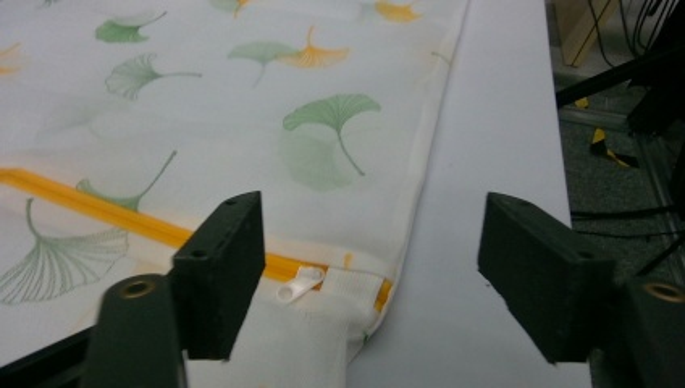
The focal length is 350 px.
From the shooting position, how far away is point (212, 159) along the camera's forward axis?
0.192 m

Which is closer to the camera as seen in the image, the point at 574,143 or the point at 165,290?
the point at 165,290

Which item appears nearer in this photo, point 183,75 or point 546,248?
point 546,248

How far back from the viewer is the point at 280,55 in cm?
25.8

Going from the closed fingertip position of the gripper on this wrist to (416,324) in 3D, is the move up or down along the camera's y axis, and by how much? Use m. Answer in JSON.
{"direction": "down", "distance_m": 0.044}

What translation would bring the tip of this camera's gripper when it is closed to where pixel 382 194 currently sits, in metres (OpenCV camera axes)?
(0.012, -0.006, 0.064)

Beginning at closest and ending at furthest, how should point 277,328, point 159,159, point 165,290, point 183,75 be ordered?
1. point 165,290
2. point 277,328
3. point 159,159
4. point 183,75

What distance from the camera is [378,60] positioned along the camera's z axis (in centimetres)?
25.2

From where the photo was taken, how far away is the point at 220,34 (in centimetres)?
27.8

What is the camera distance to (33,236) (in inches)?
6.35

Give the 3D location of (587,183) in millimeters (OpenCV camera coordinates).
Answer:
(722, -30, 1024)

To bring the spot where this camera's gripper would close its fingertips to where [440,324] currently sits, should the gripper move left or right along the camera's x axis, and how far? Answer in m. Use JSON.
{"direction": "right", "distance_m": 0.030}

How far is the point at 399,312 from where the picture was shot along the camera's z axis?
5.50 inches

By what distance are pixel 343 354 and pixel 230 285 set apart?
0.074 meters

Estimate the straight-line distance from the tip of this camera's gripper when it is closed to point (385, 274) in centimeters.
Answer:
4.7

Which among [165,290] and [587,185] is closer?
[165,290]

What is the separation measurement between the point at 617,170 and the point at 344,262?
48.35 inches

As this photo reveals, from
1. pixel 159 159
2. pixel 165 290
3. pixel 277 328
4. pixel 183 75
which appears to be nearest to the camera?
pixel 165 290

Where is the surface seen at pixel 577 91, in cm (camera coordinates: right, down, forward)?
(76.8, -33.3, 113.3)

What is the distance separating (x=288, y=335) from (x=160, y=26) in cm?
27.7

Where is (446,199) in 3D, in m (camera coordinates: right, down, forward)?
(0.053, 0.003, 0.176)

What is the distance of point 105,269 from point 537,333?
0.162 meters

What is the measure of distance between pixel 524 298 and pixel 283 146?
149 millimetres

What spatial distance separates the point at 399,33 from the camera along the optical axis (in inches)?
10.83

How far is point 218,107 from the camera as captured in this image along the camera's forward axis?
221 mm

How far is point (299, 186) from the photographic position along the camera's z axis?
0.590ft

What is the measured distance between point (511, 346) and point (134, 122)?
229 mm
